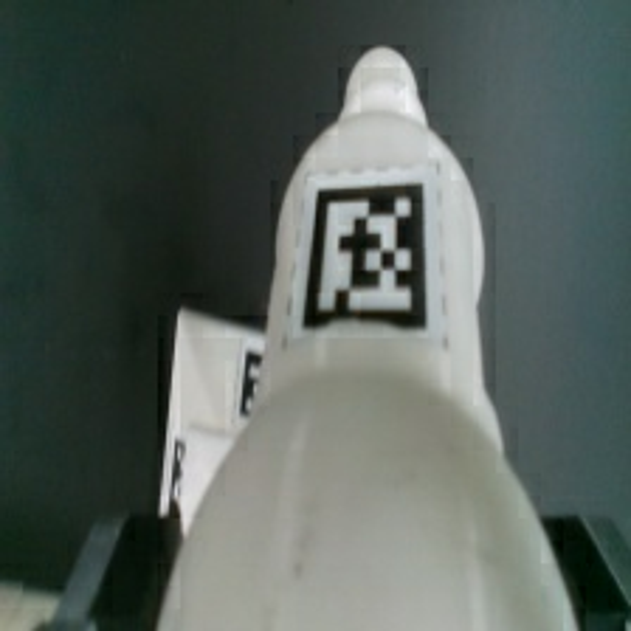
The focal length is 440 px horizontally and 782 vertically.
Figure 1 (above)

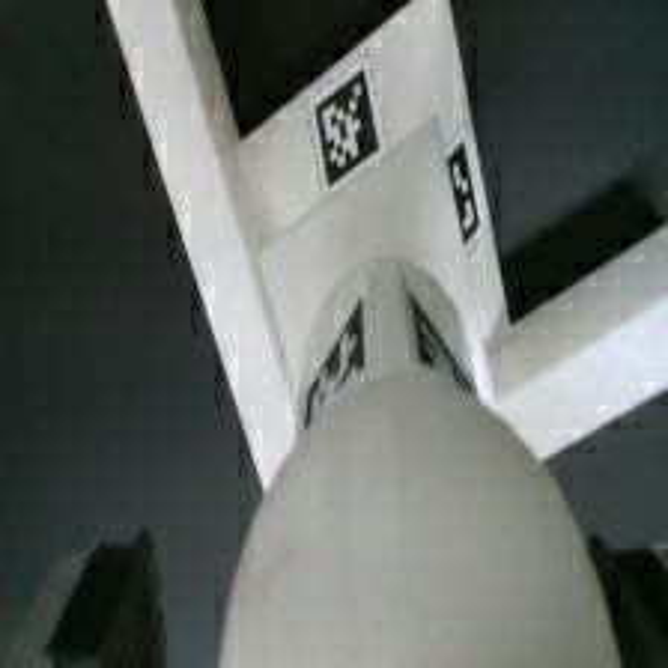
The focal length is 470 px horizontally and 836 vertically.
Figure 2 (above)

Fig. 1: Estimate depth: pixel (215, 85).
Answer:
0.217 meters.
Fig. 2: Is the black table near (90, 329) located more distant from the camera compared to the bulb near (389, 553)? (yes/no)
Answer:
Yes.
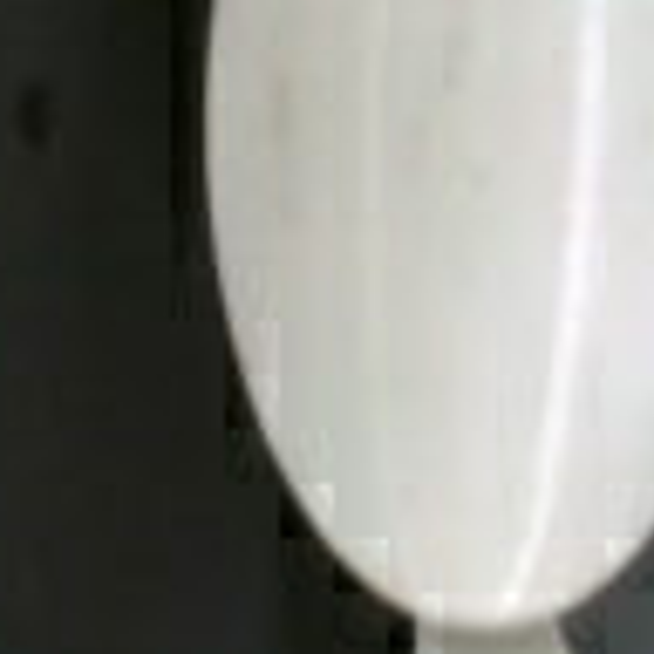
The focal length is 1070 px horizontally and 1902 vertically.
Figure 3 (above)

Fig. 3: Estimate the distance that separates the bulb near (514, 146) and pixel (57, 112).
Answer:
0.074 meters.
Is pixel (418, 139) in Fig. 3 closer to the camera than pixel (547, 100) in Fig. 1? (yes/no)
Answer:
Yes.
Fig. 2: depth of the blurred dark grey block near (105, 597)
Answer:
0.071 meters.
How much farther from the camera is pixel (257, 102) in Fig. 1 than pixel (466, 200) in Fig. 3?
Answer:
0.120 meters.
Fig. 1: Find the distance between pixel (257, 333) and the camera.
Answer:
0.220 meters.
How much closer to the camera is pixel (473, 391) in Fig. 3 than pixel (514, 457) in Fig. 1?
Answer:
0.147 meters.
